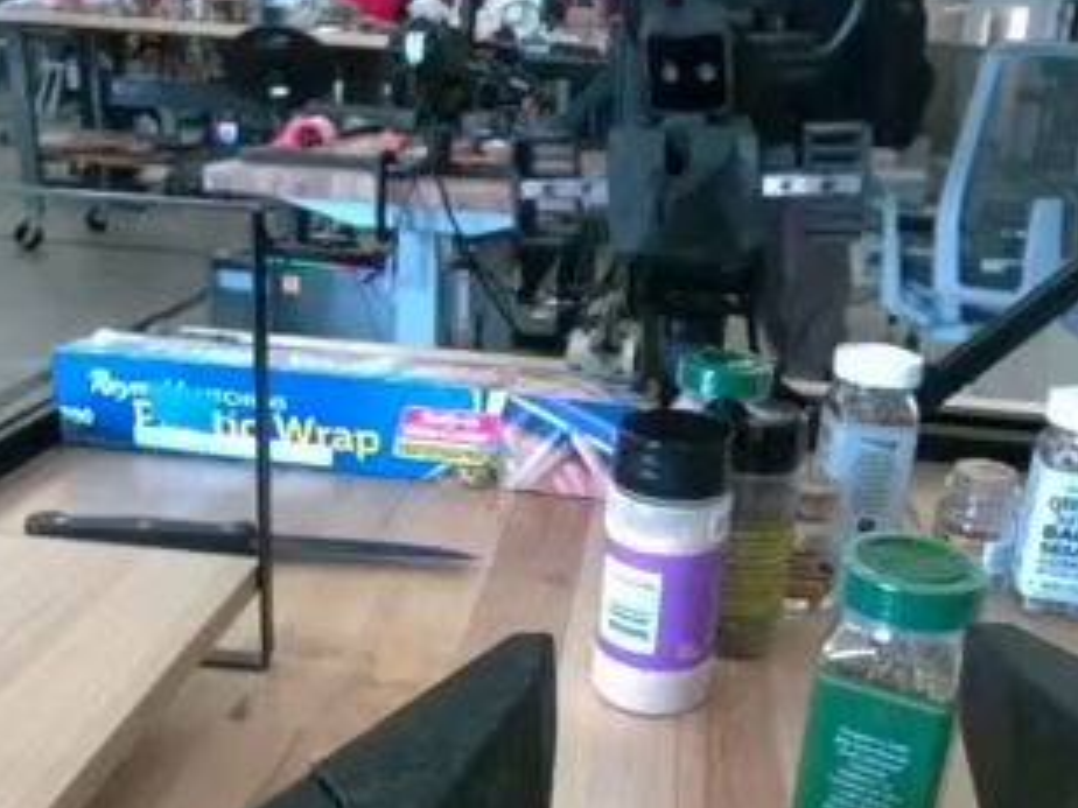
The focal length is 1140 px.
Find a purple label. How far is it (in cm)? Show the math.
Pixel: (656, 589)
Edge pixels: (603, 602), (714, 613)
Span in the image = √((714 - 603)² + (613 - 602)²) = 112 px
Real span ≈ 4.2 cm
Depth = focal length · real span / span in the image = 1140 · 4.2 / 112 = 42.8 cm
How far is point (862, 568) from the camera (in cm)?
32.5
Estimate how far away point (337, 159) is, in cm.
209.7
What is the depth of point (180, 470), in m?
0.633
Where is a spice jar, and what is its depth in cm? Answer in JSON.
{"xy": [883, 697], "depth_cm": 32.3}
